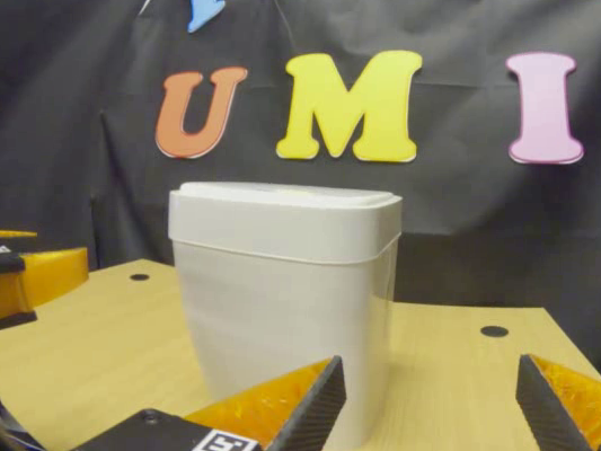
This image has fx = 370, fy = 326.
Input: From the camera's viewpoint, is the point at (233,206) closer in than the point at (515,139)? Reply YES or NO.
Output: YES
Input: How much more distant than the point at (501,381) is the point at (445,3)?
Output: 0.292m, approximately.
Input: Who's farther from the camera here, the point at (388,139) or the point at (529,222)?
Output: The point at (388,139) is further away.
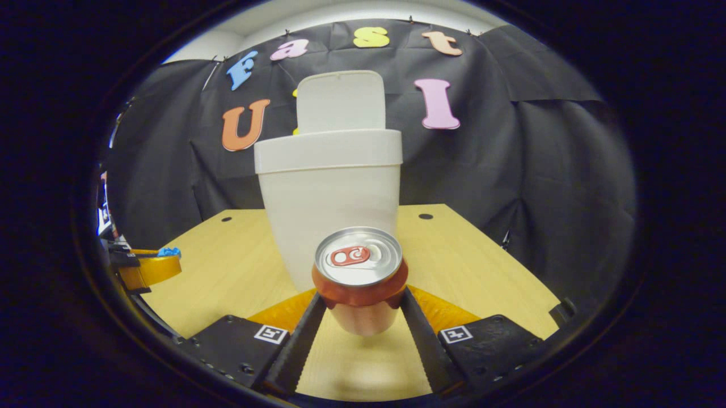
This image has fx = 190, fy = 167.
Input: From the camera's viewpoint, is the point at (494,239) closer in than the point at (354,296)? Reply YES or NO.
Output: NO
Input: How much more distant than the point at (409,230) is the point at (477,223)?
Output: 0.223m, approximately.
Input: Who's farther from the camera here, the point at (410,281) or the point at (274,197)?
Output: The point at (410,281) is further away.
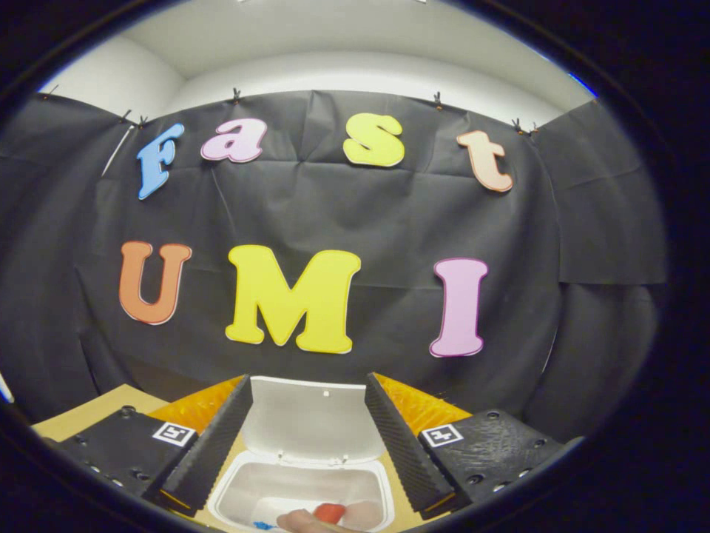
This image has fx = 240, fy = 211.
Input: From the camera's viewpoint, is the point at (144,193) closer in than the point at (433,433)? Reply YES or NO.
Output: NO
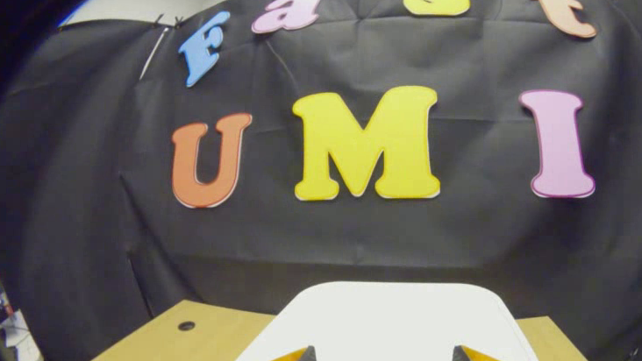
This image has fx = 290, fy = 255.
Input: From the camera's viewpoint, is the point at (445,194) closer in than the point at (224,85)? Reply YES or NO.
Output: YES
